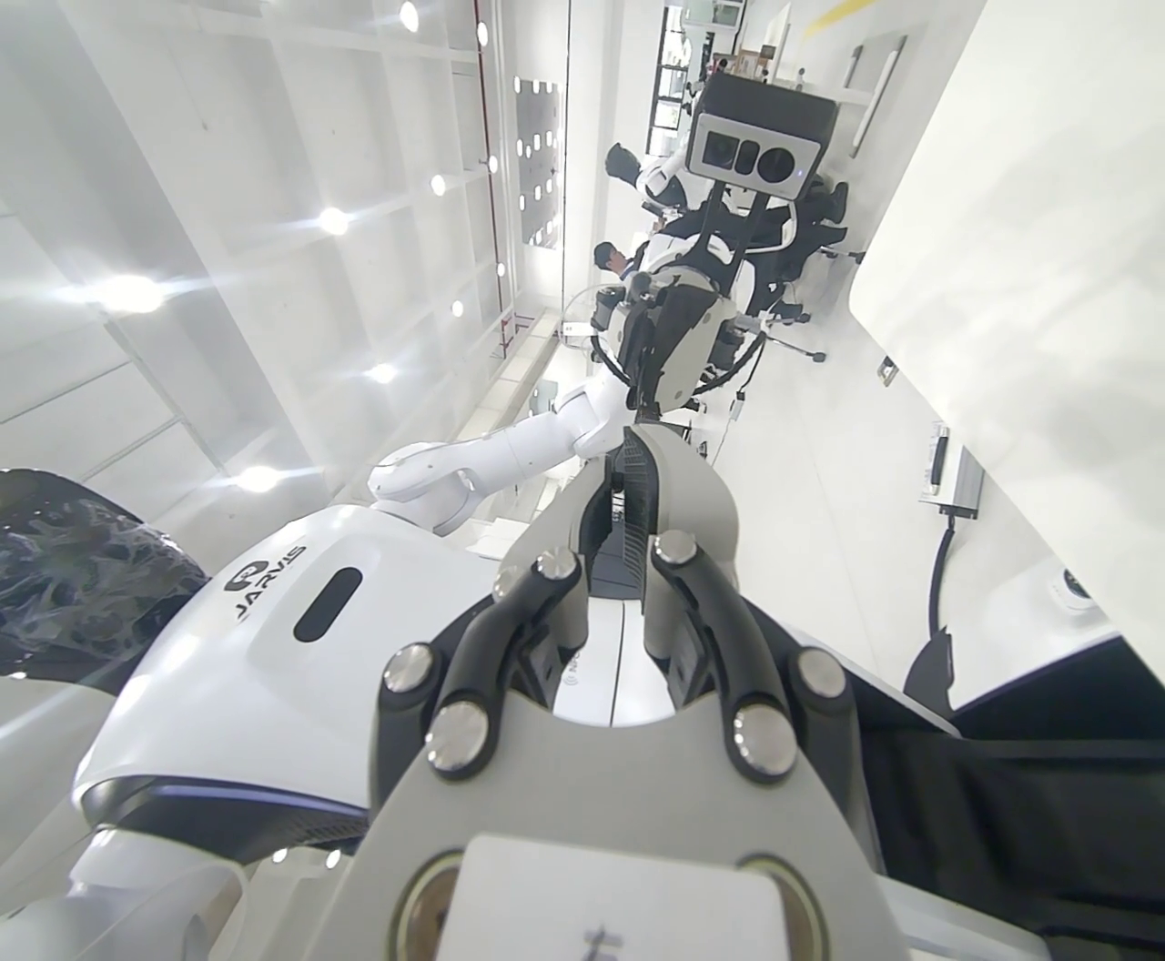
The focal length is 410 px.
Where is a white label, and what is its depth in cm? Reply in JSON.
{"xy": [523, 899], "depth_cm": 4.5}
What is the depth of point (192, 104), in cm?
313.1
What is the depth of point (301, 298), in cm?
408.2
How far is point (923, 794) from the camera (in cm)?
51.8
